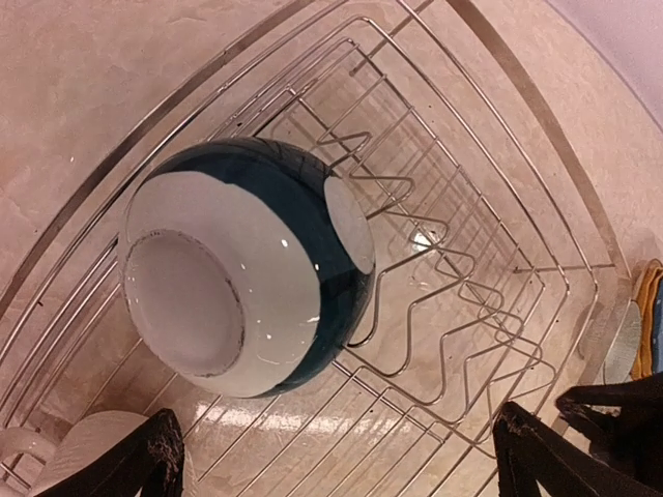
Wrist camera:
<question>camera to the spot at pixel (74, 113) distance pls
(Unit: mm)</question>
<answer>The depth is 190 mm.</answer>
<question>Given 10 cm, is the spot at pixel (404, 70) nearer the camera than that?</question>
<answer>No.</answer>
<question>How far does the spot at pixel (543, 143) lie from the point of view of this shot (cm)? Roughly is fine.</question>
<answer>About 34 cm.</answer>
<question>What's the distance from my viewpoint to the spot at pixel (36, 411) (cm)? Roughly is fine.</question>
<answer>Somewhere near 18 cm.</answer>
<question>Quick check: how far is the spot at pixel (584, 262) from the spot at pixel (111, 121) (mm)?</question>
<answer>Approximately 493 mm.</answer>
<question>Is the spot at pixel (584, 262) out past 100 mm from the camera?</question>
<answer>Yes.</answer>
